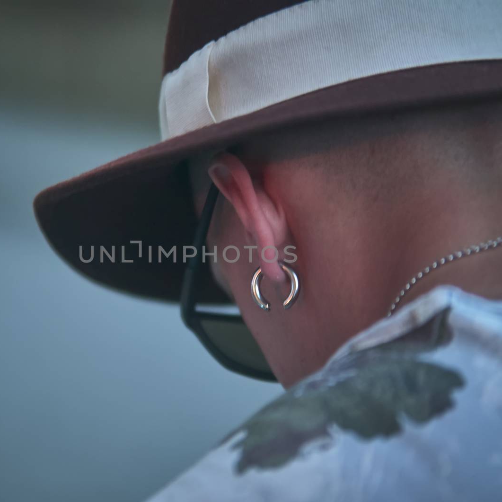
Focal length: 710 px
shallower of point (322, 46) and the sunglasses = point (322, 46)
sensor-to-point (325, 318) distance (mm) = 248
camera depth of point (452, 336) (mm) = 190
point (464, 3) depth (mm) = 230
point (464, 3) to the sunglasses seen at (219, 324) dist (mm) = 202
